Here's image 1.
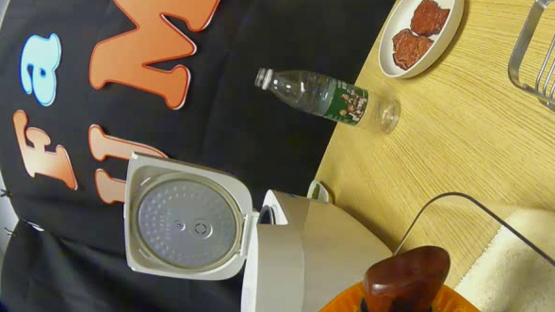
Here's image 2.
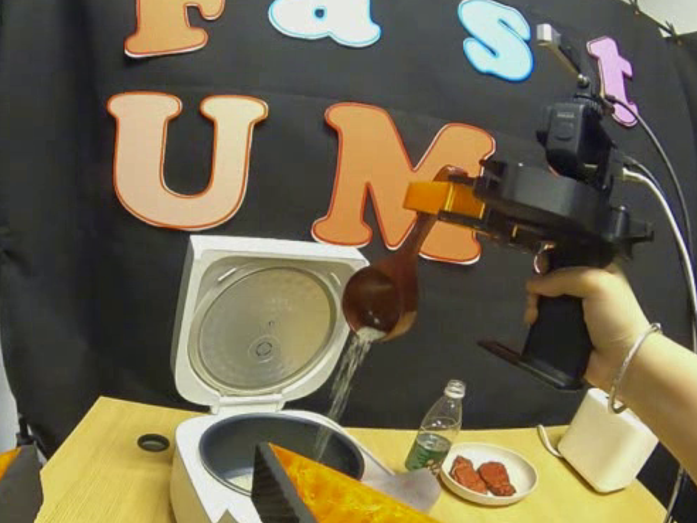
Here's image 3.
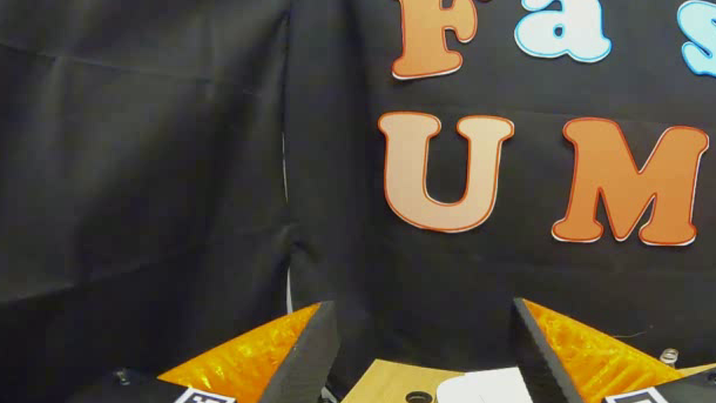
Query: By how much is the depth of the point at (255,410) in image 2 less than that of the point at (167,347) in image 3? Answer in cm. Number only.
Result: 10.0
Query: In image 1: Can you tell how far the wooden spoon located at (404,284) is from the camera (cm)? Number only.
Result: 8.4
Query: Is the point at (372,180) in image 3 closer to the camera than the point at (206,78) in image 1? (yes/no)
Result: no
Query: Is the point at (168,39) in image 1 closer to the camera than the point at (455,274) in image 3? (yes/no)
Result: yes
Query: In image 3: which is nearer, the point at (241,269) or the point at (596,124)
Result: point at (596,124)
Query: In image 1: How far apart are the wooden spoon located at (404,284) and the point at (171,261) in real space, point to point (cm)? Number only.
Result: 51.1
